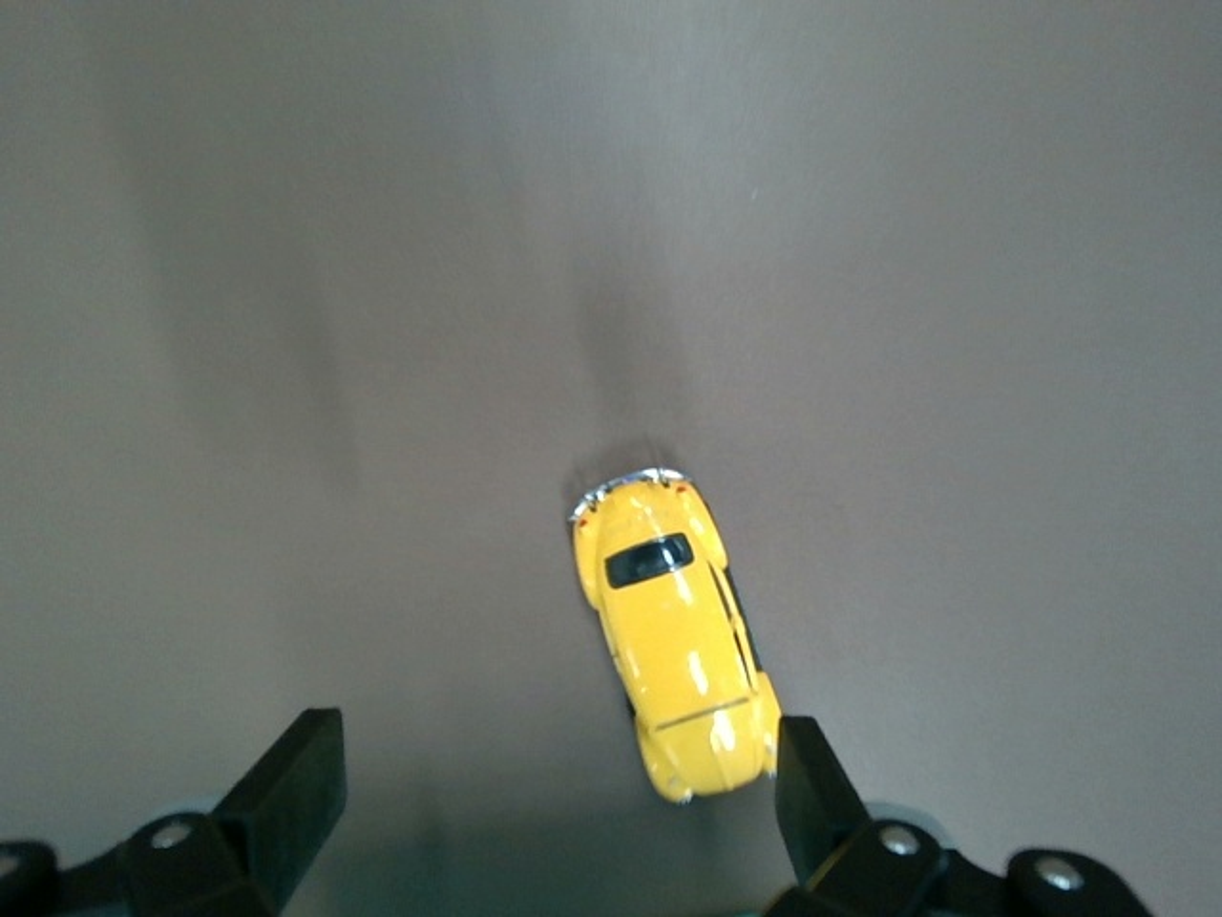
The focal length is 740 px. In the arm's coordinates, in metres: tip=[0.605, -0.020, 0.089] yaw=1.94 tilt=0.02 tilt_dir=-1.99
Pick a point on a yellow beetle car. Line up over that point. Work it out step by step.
Yellow beetle car: pixel (659, 591)
Spot straight below the gripper: (583, 615)
Offset right in the image ≈ 0.024 m
Offset up in the image ≈ 0.017 m
Image right, in the arm's axes = (cos(yaw), sin(yaw)) = (cos(1.94), sin(1.94)) = (-0.361, 0.933)
Image up, in the arm's axes = (-sin(yaw), cos(yaw)) = (-0.933, -0.361)
Move = offset right · image right + offset up · image up = 0.024 · (-0.361, 0.933) + 0.017 · (-0.933, -0.361) = (-0.025, 0.016) m
Target = tip + move = (0.605, -0.020) + (-0.025, 0.016) = (0.580, -0.004) m
Length of the move = √((-0.025)² + 0.016²) = 0.030 m
Lined up before the move (within 0.02 m)? 0.030 ≥ 0.02, so no
